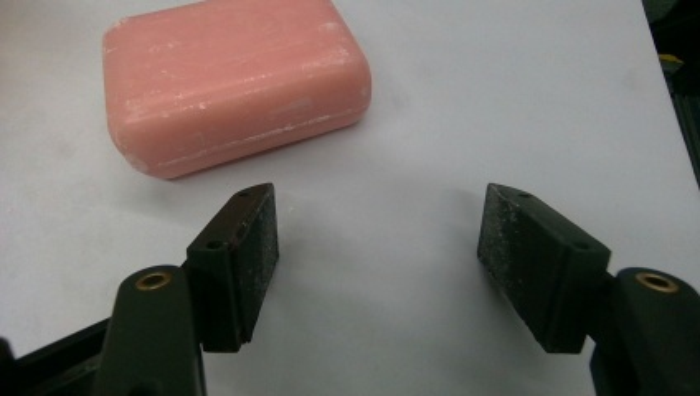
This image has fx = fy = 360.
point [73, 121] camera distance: 13 centimeters
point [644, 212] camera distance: 11 centimeters
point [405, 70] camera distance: 14 centimeters
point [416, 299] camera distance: 10 centimeters
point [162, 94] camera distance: 10 centimeters
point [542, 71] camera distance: 14 centimeters
